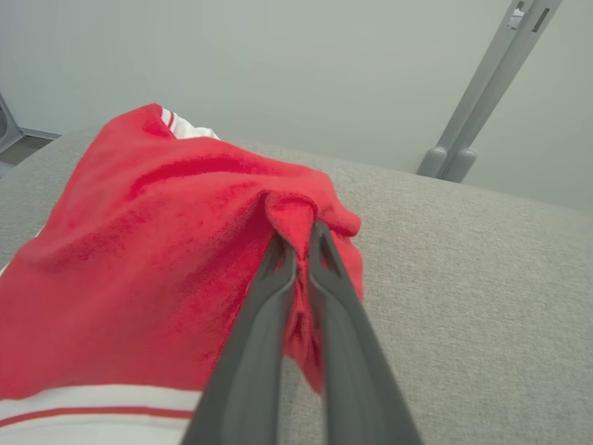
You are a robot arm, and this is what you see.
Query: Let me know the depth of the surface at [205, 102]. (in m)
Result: Estimated at 0.631 metres.
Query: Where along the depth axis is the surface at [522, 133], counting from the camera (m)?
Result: Around 0.587 metres.
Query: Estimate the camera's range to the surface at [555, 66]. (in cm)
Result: The surface at [555, 66] sits about 49.4 centimetres away.
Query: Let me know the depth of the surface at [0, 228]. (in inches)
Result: The depth is 8.9 inches.
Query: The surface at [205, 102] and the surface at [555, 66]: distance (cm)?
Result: Straight line: 62.0 centimetres.
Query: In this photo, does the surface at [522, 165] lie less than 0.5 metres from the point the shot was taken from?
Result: No.
